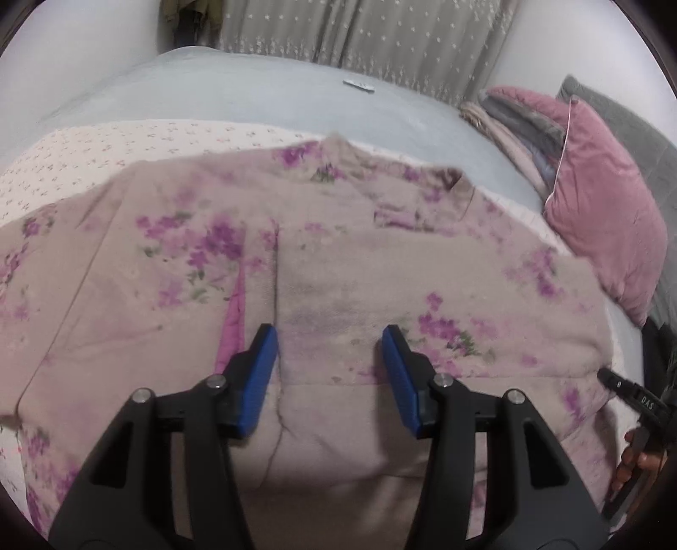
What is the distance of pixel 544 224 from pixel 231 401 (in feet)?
2.069

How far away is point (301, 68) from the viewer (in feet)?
2.439

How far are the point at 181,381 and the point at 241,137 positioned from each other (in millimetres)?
304

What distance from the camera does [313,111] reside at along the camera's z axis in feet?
1.366

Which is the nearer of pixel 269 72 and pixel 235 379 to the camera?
pixel 235 379

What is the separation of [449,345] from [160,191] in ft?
0.733

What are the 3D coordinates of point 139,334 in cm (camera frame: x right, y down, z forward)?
(-9.3, 3.0, 10.3)

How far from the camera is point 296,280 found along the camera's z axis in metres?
0.143

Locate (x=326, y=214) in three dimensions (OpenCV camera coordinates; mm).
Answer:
(0, -42, 187)

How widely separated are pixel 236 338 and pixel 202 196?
11.4cm

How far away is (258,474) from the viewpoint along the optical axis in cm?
7.7

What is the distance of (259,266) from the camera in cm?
14.5

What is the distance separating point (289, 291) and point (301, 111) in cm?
40.2

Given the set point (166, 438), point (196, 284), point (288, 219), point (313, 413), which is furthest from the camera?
point (288, 219)

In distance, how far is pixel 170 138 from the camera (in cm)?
26.8

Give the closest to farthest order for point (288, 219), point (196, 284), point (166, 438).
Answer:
point (166, 438) < point (196, 284) < point (288, 219)

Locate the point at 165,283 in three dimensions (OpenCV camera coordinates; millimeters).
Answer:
(-90, 6, 127)

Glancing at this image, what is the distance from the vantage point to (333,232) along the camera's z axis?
0.174 m

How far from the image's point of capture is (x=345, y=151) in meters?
0.249

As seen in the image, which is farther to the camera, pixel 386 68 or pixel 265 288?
pixel 386 68

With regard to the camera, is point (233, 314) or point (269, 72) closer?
point (233, 314)

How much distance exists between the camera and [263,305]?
130mm

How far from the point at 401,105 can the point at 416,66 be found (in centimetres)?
157.9
